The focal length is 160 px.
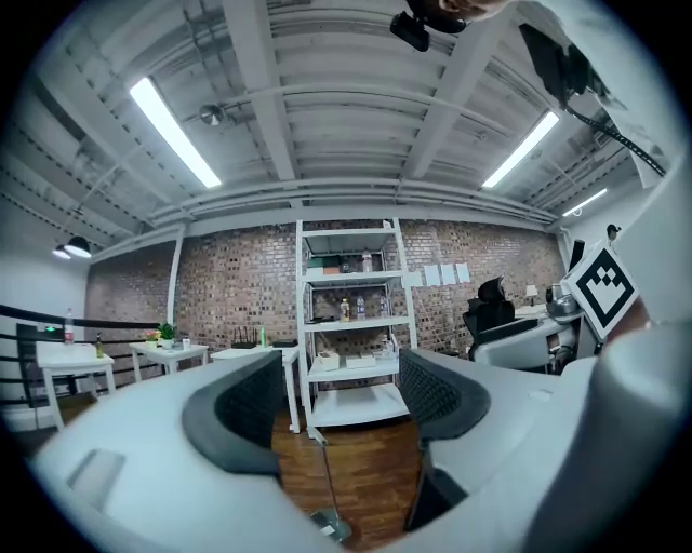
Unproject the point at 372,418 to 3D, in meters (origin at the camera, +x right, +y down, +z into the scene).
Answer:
(0.222, 1.245, 1.122)

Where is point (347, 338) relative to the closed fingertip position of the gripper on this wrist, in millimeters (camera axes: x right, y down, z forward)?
(4, 718, 1751)

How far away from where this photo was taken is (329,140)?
5.133 ft

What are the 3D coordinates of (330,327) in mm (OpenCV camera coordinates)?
(-131, 438, 1280)

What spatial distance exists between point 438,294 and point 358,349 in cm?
130.4

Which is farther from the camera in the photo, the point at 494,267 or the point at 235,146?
the point at 494,267

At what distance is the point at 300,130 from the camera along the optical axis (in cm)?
138.5

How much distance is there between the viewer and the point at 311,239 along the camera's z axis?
156.8cm

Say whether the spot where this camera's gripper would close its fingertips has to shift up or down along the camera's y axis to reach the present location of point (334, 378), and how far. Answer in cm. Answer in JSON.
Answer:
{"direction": "down", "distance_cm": 79.7}

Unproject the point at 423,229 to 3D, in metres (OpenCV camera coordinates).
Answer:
(1.162, -0.673, 2.302)

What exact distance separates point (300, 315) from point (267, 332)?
873mm

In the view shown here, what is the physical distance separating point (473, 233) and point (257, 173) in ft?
11.46

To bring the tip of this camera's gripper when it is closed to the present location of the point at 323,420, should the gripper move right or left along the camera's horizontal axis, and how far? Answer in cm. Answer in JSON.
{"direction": "left", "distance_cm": 20.0}

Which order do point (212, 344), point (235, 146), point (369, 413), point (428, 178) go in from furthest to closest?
point (428, 178) > point (212, 344) > point (235, 146) > point (369, 413)

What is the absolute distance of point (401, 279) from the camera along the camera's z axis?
2.09 meters

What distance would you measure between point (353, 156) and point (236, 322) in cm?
258.6

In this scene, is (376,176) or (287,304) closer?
(287,304)

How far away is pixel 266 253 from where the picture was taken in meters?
2.04

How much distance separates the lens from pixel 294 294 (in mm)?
1952

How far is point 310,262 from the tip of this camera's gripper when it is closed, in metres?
1.36

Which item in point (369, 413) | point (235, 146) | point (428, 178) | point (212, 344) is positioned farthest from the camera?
point (428, 178)

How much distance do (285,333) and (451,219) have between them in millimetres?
3002

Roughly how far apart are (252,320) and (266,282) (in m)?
0.51

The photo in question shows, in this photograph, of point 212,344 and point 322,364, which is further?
point 212,344

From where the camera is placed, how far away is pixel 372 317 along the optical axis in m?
1.94

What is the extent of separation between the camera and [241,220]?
6.912 feet

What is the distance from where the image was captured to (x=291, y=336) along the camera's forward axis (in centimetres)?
183.1
